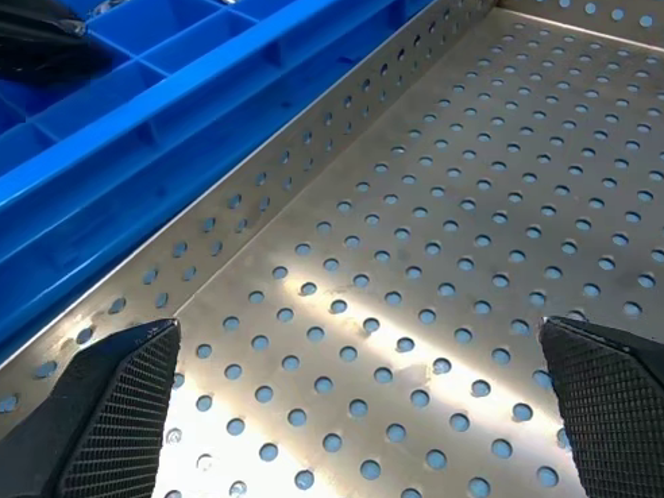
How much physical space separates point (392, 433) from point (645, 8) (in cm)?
29.4

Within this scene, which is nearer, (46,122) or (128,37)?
(46,122)

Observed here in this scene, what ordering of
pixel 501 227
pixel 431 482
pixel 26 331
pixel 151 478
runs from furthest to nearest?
1. pixel 501 227
2. pixel 26 331
3. pixel 431 482
4. pixel 151 478

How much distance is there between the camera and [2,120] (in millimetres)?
272

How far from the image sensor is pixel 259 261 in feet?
0.78

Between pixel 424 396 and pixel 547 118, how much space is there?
180 millimetres

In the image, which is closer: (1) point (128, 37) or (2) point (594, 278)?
(2) point (594, 278)

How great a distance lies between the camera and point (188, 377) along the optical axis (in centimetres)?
20.2

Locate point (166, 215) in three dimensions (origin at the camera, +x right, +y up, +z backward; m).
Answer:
(-0.075, 0.015, -0.240)

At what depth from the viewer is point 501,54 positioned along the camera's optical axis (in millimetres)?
336

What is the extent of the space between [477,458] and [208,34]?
0.828ft

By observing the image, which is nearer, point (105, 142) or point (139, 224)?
point (105, 142)

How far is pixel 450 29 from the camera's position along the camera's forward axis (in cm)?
32.6

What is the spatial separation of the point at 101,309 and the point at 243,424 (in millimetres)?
65

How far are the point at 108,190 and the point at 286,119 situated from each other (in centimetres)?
10.9

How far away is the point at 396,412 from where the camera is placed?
0.19 metres

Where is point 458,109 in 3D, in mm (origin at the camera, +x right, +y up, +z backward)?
(69, 76, -303)

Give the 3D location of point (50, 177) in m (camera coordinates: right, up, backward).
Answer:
(-0.098, 0.025, -0.181)

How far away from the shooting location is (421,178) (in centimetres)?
26.9

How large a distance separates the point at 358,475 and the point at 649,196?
7.54 inches

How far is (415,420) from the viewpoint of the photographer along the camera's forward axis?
0.19m

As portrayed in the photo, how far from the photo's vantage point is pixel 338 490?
0.571 feet

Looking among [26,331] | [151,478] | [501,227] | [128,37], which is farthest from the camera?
[128,37]
